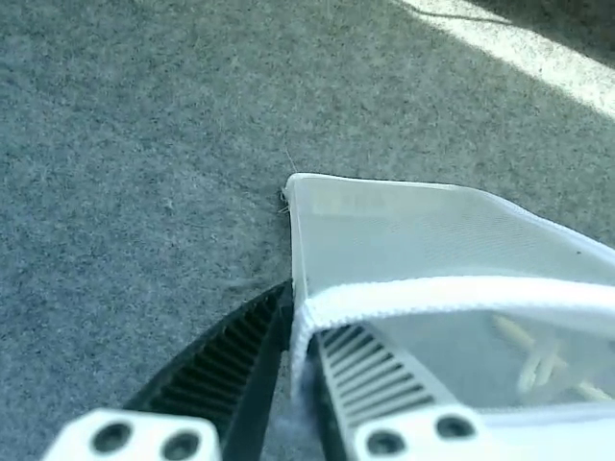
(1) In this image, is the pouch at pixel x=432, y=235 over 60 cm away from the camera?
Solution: No
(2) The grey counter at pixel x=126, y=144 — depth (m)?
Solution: 0.31 m
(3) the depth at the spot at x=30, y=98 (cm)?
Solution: 31 cm
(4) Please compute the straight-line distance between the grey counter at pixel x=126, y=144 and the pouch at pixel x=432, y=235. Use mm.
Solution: 219 mm
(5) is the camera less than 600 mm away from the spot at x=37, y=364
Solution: Yes
